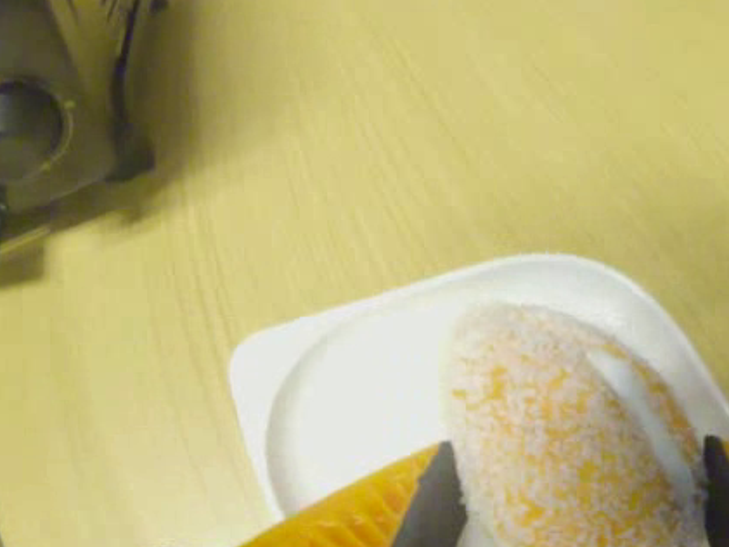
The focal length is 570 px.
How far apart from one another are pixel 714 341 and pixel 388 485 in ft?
0.409

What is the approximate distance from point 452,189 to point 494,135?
1.44 inches

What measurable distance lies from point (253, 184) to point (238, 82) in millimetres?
81

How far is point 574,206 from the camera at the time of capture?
201 mm

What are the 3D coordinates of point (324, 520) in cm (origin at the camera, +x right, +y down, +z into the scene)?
(-1.4, 6.1, 11.5)

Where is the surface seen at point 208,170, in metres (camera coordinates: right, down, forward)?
(-0.071, -0.048, 0.240)

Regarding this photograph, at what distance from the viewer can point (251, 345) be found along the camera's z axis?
0.181 metres

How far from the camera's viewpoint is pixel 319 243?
8.27 inches

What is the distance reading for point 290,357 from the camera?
17.1 centimetres

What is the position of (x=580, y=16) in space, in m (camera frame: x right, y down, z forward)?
(0.109, -0.166, 0.269)

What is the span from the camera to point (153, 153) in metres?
0.254

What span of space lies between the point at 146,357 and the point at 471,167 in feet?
0.496

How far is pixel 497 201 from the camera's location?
0.681ft

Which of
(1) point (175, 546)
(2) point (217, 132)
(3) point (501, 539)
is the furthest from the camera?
(2) point (217, 132)

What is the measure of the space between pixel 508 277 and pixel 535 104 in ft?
0.343

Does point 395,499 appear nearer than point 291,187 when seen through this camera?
Yes

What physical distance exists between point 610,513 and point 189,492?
0.133 meters

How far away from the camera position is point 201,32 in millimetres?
313

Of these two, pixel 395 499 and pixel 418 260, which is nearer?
pixel 395 499

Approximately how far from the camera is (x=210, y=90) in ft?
0.897

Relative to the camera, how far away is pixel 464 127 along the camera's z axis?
231 mm

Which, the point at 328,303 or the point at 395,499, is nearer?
the point at 395,499

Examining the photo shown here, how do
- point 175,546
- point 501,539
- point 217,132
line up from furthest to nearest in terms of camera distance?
point 217,132 → point 175,546 → point 501,539
